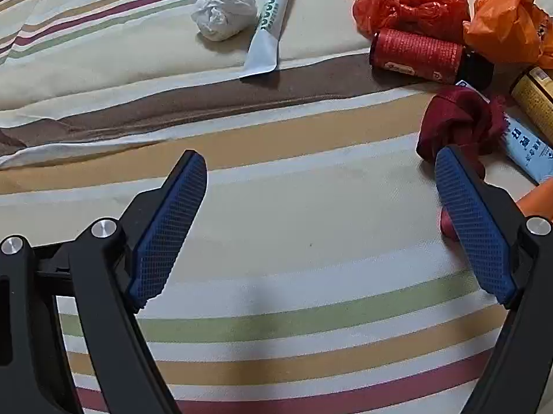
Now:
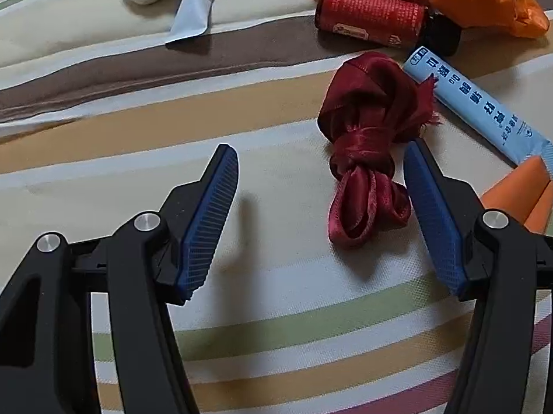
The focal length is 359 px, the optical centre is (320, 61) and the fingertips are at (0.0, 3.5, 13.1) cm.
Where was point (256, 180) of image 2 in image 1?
[311, 196]
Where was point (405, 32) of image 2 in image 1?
[446, 69]
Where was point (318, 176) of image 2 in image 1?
[367, 193]
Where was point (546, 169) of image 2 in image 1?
out of view
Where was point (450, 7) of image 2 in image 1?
[483, 48]
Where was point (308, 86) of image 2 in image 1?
[364, 116]
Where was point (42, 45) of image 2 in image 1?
[122, 74]
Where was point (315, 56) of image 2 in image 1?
[370, 89]
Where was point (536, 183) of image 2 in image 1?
out of view
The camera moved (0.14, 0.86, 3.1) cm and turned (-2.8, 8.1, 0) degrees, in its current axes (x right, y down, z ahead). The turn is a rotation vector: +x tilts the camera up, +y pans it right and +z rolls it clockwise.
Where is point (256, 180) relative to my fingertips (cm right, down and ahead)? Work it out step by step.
Same point in image 1: (311, 196)
Lens distortion: too large to triangulate
Estimated depth ≈ 13.2 cm
Right of the camera ≈ -2.5 cm
Down from the camera ≈ 4.6 cm
From the fingertips = (right, down, depth) - fingertips = (-2.5, 4.6, 13.2) - (0.0, 3.5, 13.1) = (-2.5, 1.1, 0.1) cm
If I closed now, would that point be between the fingertips? maybe
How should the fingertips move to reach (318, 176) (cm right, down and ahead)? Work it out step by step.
Same point in image 1: (367, 193)
Lens distortion: small
Corrected for the turn = (367, 193) rotated by (2.8, -8.1, 0) degrees = (316, 172)
Disparity in y = 172 - 176 = -4 px, too small to triangulate
Estimated depth ≈ 13.4 cm
Right of the camera ≈ -0.1 cm
Down from the camera ≈ 4.5 cm
From the fingertips = (right, down, depth) - fingertips = (-0.1, 4.5, 13.4) - (0.0, 3.5, 13.1) = (-0.1, 1.0, 0.3) cm
If I closed now, would that point be between the fingertips? maybe
